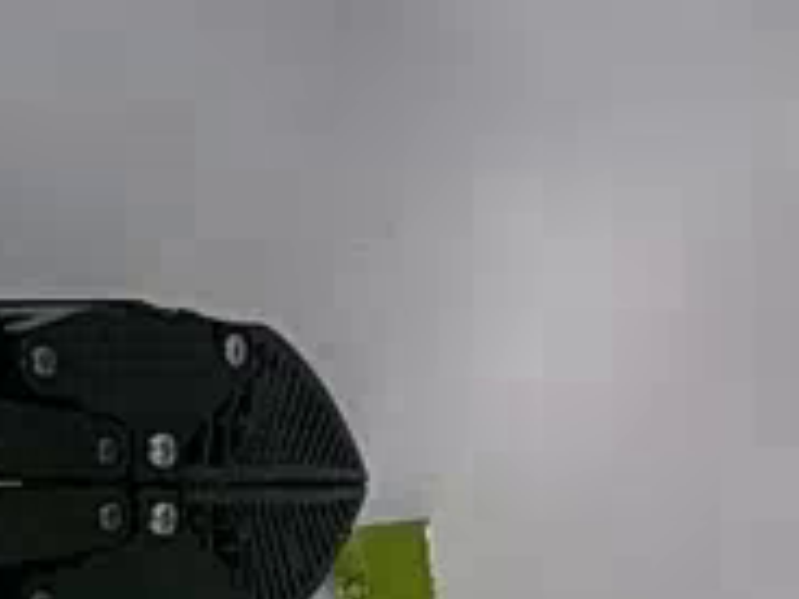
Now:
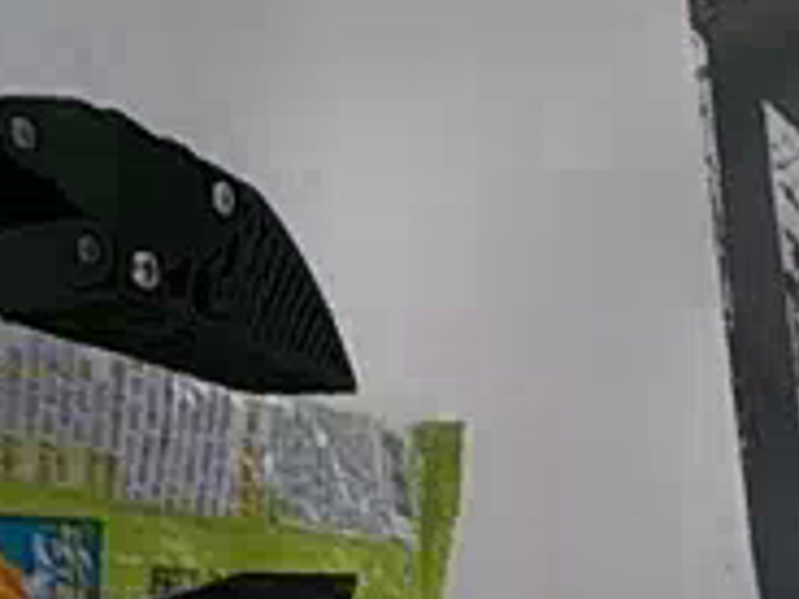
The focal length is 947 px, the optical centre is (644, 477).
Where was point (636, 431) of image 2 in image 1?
out of view
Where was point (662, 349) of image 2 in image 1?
out of view
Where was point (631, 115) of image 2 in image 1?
out of view
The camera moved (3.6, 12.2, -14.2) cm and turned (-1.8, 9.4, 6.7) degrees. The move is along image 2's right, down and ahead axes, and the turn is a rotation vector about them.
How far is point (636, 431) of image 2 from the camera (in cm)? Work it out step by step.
Same point in image 1: out of view, so can't triangulate
Estimated depth ≈ 55.8 cm
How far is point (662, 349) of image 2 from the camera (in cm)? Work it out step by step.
Same point in image 1: out of view, so can't triangulate
Estimated depth ≈ 60.2 cm
